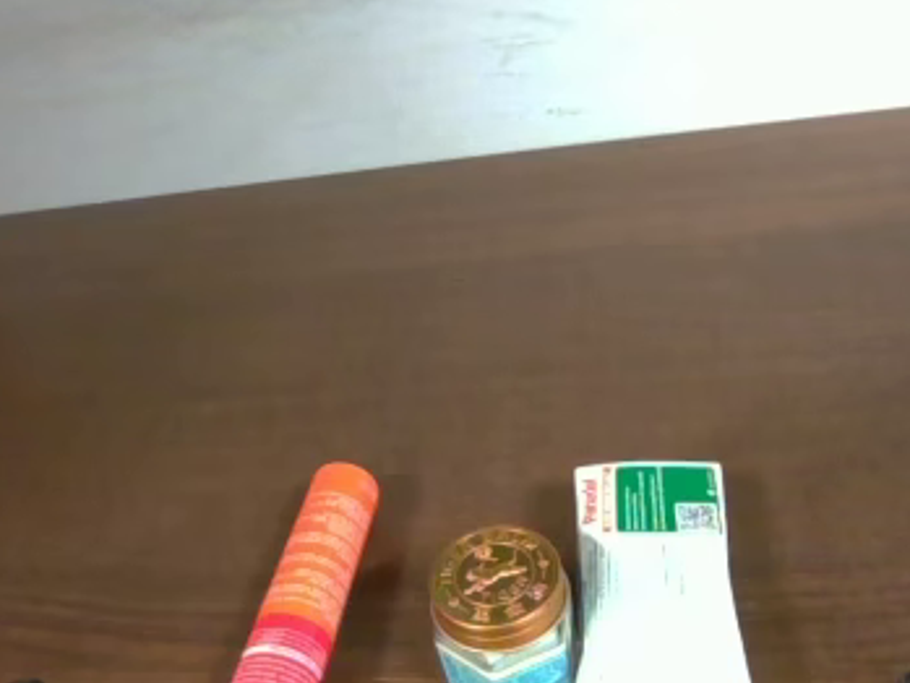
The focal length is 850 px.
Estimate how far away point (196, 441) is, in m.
0.405
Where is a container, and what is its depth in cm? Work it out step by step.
Position in the image: (504, 621)
Edges: (437, 634), (571, 617)
Apparent span = √((571 − 437)² + (634 − 617)²) = 135 px
Actual span ≈ 3.9 cm
Depth = focal length × actual span / apparent span = 850 × 3.9 / 135 = 24.6 cm
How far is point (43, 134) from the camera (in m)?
0.634
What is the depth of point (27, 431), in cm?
43.6
